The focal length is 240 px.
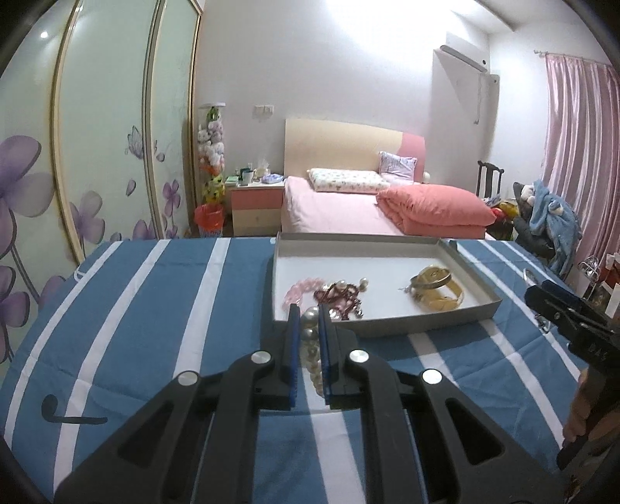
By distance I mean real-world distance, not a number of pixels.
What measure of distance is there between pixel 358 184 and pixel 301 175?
1.918ft

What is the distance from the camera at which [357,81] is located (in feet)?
5.962

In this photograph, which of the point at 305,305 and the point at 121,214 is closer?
the point at 305,305

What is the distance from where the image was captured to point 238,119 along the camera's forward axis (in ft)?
6.060

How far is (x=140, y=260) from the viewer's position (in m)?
0.353

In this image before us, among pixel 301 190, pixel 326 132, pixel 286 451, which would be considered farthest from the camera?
pixel 326 132

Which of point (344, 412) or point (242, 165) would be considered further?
point (242, 165)

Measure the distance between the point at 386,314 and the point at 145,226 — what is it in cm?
143.8

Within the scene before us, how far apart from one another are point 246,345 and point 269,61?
7.578ft

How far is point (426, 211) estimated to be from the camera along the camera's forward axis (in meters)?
1.168

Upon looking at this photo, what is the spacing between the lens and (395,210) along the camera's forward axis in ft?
4.729

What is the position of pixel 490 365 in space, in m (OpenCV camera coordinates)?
(0.222, 0.138, 0.204)

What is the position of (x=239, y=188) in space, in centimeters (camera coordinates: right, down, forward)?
(-57.2, -52.4, 183.5)

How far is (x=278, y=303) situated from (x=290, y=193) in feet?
5.117

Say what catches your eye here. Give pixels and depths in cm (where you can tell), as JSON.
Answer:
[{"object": "pink bed", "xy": [349, 213], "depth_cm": 146.4}, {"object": "grey tray", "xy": [391, 324], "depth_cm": 24.2}, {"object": "white pearl bracelet", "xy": [311, 341]}, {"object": "pink bead bracelet", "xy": [297, 291]}, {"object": "dark red bead string", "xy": [341, 295]}, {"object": "bedside cabinet", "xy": [256, 206], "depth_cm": 192.9}]

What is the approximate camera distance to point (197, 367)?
201 mm

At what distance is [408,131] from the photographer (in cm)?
211.9

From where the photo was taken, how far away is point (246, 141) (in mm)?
1959
